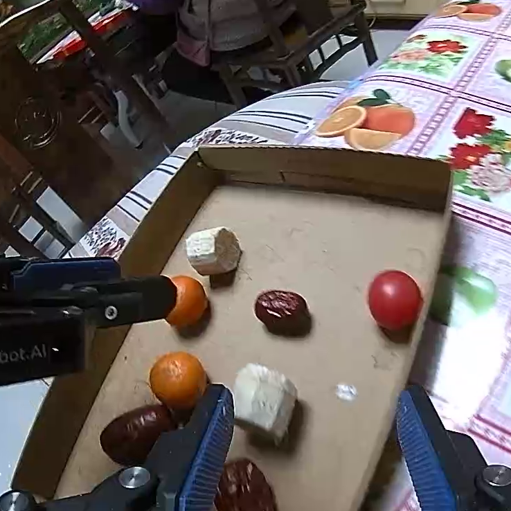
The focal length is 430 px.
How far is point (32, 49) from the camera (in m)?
1.941
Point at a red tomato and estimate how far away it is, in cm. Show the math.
Pixel: (395, 300)
Edges: (381, 272), (407, 326)
Apparent size = √((407 − 381)² + (326 − 272)²) = 60 px
Actual size ≈ 3.2 cm
Depth = focal length × actual size ÷ apparent size = 430 × 3.2 ÷ 60 = 22.9 cm
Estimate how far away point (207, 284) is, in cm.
29.2
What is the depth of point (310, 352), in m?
0.244
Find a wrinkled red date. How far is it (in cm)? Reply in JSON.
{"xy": [245, 504], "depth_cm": 18.7}
